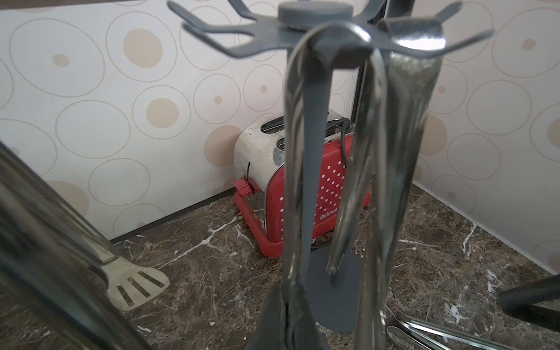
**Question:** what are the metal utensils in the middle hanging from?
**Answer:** A grey rack with hooks

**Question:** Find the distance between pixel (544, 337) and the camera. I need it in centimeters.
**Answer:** Around 37.0 centimeters

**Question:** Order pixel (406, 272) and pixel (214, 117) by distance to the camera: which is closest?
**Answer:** Pixel (406, 272)

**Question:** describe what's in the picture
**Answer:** A red and white toaster sits in the corner of a dark marbled counter behind a grey rack of hanging metal utensils, with a slotted spatula to the left and circle-patterned walls behind.

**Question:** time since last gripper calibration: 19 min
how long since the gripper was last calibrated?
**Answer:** 19 min

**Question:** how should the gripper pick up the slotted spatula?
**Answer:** Grip it by the handle

